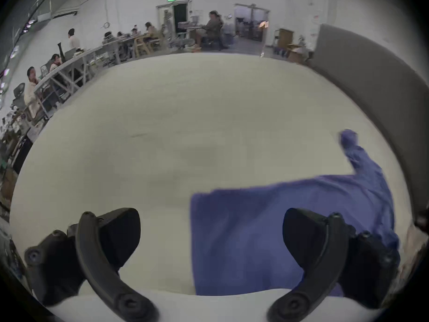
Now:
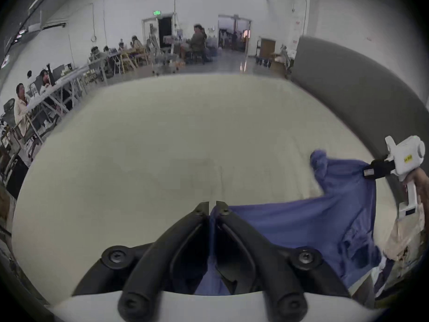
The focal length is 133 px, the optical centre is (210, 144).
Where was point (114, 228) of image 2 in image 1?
[108, 200]
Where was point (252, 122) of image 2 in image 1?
[275, 98]
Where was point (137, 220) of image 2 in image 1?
[138, 192]
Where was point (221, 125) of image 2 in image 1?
[242, 97]
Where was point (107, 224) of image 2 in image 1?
[101, 196]
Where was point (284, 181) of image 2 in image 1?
[313, 159]
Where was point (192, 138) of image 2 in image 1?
[210, 106]
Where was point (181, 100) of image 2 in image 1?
[198, 74]
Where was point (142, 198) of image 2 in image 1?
[147, 166]
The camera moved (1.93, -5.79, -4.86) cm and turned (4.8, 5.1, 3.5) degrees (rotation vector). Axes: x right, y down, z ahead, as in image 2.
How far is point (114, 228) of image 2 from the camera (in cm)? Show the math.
In image 1: (108, 200)
Lens distortion: too large to triangulate
Depth by eye ~ 20.7 cm
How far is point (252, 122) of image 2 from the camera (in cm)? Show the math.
In image 1: (275, 98)
Lens distortion: too large to triangulate
Depth by eye ~ 50.3 cm
